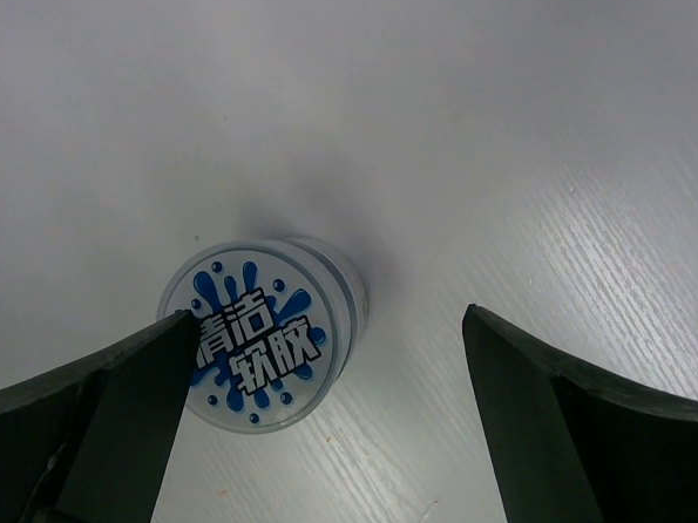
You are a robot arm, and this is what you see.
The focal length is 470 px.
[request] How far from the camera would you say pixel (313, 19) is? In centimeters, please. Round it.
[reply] Roughly 20 centimeters from the viewpoint.
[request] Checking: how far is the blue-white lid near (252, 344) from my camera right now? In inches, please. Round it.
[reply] I'd say 6 inches.
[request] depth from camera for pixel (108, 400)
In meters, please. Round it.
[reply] Pixel (108, 400) sits about 0.09 meters away.
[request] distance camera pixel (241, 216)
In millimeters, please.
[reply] Looks like 215 millimeters.
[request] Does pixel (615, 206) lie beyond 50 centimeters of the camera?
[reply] no
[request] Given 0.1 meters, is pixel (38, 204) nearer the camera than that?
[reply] no
